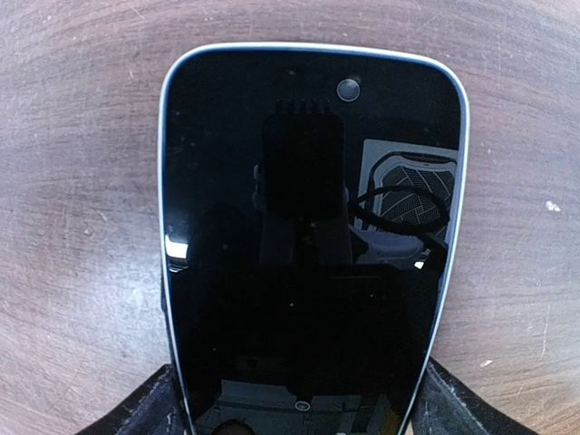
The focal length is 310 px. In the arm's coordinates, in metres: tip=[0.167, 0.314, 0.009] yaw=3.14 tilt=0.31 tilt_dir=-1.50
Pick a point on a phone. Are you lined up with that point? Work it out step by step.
Phone: at (313, 159)
Where the gripper would land: (299, 380)
Gap right in the picture: about 0.005 m
Gap up in the picture: about 0.070 m
Picture right, in the arm's axes = (cos(yaw), sin(yaw)) = (cos(3.14), sin(3.14)) = (-1.000, 0.002)
Picture up, in the arm's axes = (-sin(yaw), cos(yaw)) = (-0.002, -1.000)
Move = gap right * picture right + gap up * picture up = 0.005 * (-1.000, 0.002) + 0.070 * (-0.002, -1.000) = (-0.005, -0.070) m
Goal = tip + move = (0.167, 0.314) + (-0.005, -0.070) = (0.162, 0.244) m
Distance to move = sqrt((-0.005)^2 + (-0.070)^2) = 0.070 m
Lined up (within 0.02 m)? 0.070 >= 0.02, so no
